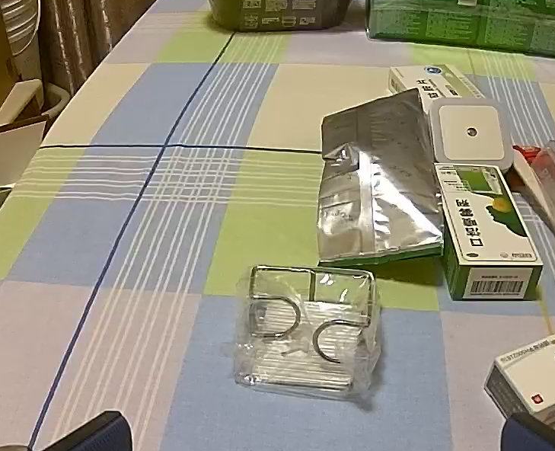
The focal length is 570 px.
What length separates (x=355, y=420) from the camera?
28.3 centimetres

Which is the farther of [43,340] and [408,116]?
[408,116]

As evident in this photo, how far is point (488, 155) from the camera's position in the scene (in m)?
0.42

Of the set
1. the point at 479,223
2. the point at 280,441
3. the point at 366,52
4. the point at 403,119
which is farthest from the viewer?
the point at 366,52

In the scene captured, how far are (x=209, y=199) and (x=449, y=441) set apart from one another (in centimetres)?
25.3

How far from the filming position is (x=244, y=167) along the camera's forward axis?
0.47 m

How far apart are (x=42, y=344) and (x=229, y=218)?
0.531ft

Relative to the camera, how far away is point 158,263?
0.38 metres

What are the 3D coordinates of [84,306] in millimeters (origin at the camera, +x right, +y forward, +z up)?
(-125, 352, -50)

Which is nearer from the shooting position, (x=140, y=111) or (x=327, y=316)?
(x=327, y=316)

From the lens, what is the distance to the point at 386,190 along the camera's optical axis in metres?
0.37

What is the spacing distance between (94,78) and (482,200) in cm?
44.4

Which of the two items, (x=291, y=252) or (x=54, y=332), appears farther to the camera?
(x=291, y=252)

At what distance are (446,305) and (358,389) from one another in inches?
3.36

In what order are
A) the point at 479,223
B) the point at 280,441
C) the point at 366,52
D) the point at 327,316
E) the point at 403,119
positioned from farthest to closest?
the point at 366,52, the point at 403,119, the point at 479,223, the point at 327,316, the point at 280,441

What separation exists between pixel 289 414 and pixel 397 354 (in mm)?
73

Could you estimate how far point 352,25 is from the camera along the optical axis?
69.7 centimetres

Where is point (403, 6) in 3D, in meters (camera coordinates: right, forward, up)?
(0.143, 0.626, 0.261)

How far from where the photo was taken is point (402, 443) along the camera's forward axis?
0.886 ft

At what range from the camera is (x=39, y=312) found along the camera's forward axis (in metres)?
0.35

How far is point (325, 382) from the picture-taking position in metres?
0.29

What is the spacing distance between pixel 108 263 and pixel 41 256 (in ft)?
0.18

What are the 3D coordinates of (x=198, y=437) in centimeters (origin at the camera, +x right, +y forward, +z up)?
(-4.2, 27.8, -10.8)
